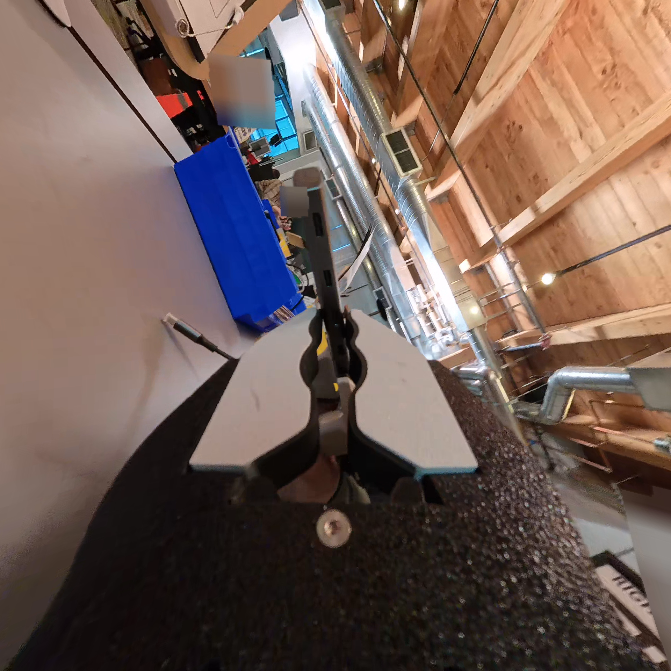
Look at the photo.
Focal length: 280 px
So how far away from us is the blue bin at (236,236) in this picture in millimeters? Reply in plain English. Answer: The blue bin at (236,236) sits 419mm from the camera.
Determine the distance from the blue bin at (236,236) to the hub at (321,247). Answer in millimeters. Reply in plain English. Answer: Straight-line distance, the blue bin at (236,236) to the hub at (321,247): 366mm.
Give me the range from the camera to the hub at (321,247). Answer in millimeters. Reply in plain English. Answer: The z-distance from the camera to the hub at (321,247) is 102mm.
